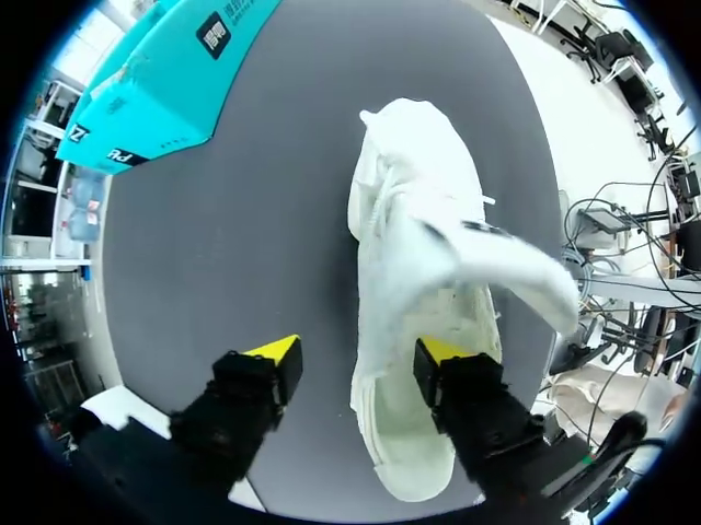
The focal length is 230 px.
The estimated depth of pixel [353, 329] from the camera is 19.7 cm.
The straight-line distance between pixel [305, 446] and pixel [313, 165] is 31.0 cm.
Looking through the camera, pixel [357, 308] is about 19.6 cm away.
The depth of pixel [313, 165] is 20.0 cm.
